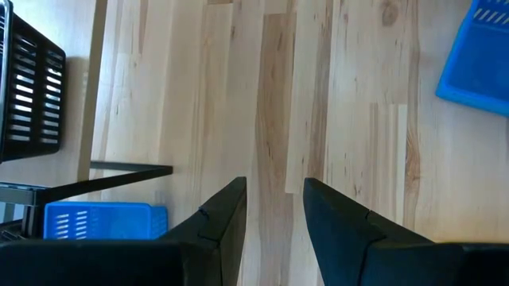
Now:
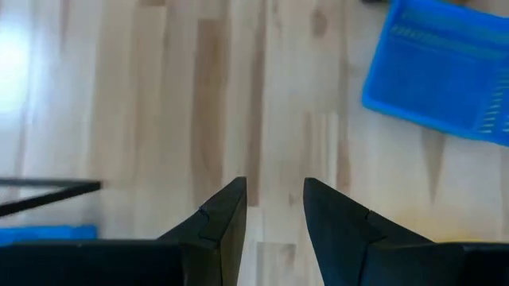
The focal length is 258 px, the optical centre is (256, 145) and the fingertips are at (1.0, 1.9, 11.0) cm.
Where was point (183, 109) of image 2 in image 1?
[248, 101]
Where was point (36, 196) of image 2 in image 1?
[115, 178]
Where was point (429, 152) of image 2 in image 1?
out of view
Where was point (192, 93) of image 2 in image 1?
[257, 86]
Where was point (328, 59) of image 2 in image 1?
[397, 48]
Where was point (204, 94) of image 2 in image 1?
[269, 87]
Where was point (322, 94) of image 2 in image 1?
[390, 85]
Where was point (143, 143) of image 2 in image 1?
[210, 133]
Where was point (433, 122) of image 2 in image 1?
out of view
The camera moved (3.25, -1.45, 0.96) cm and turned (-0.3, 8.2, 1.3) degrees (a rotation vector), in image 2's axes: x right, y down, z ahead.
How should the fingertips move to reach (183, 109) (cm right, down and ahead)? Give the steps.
In image 1: (248, 101)
Lens distortion: small
Without the rotation = (248, 101) rotated by (0.3, -8.2, -1.3) degrees = (210, 100)
Shift in x = 210 - 183 = 27 px
Pixels from centre = 210 - 256 = -46 px
Depth = (focal length × move right - pixels from centre × move ahead) / shift = (258 × 3.25 - (-46) × 0.96) / 27 = (838.5 - (-44.16)) / 27 = 882.66 / 27 = 32.7 cm
Right of the camera = (x - centre x) × depth / focal length = (183 - 256) × 32.7 / 258 = -9.3 cm
Down from the camera = (y - centre y) × depth / focal length = (109 - 145) × 32.7 / 258 = -4.6 cm
From the fingertips = (right, down, depth) - fingertips = (-9.3, -4.6, 32.7) - (1.0, 1.9, 11.0) = (-10.3, -6.5, 21.7) cm
Is that point where the fingertips would close? no
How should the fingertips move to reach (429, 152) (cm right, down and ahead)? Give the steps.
In image 1: out of view, so can't triangulate
Estimated depth ≈ 29.7 cm
Right of the camera ≈ 20.1 cm
Down from the camera ≈ 0.8 cm
From the fingertips = (right, down, depth) - fingertips = (20.1, 0.8, 29.7) - (1.0, 1.9, 11.0) = (19.1, -1.1, 18.7) cm
Is that point where the fingertips would close? no
